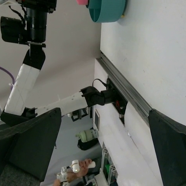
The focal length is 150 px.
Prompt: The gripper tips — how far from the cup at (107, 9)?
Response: 16.3 inches

